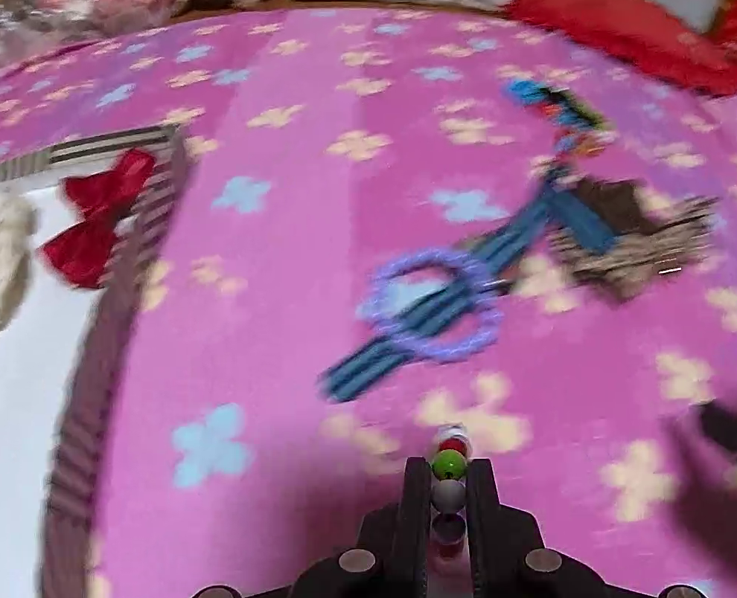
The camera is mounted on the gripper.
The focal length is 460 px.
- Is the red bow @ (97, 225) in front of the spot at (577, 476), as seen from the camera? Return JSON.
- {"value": false}
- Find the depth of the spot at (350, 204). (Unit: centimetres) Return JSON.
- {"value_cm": 27.9}
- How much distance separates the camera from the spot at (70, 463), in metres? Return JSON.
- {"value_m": 0.151}
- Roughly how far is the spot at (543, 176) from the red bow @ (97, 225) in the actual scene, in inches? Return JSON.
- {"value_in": 11.7}
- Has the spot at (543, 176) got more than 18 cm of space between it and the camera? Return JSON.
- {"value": true}
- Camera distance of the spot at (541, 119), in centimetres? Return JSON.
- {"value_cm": 36.9}
